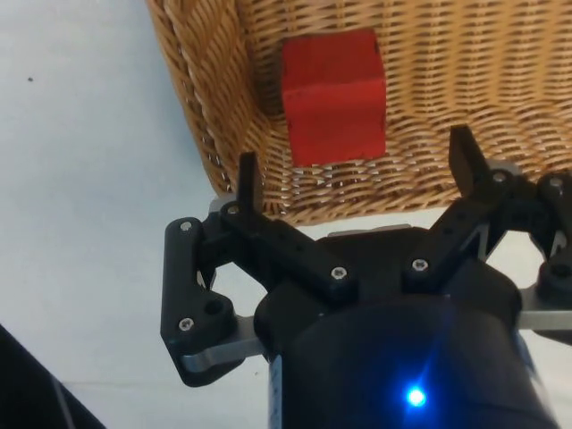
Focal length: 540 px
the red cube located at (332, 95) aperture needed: 5.0 cm.
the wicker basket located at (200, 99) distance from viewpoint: 26.1 cm.
